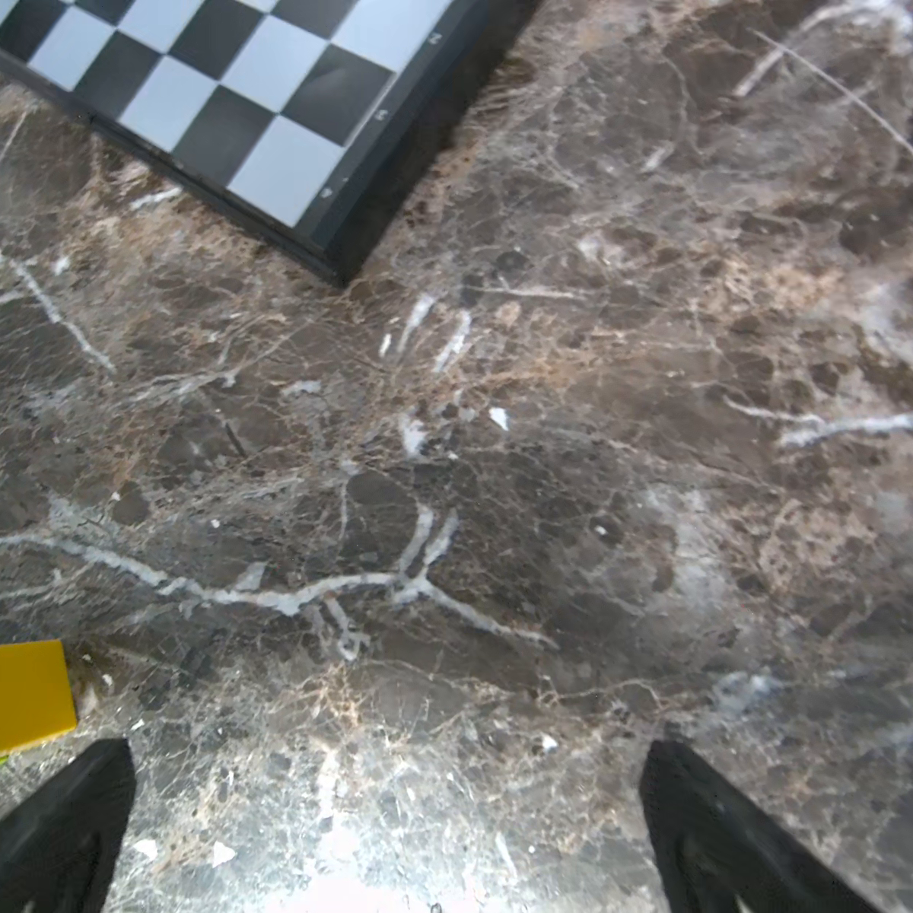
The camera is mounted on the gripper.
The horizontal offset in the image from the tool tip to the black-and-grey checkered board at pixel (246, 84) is 2.1 inches left.
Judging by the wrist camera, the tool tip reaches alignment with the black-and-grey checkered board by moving up.
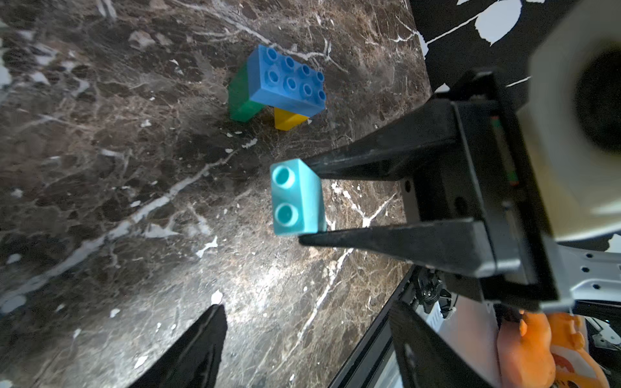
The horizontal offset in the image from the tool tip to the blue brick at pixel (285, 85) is 0.6 inches left.
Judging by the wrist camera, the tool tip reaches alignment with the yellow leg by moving up.
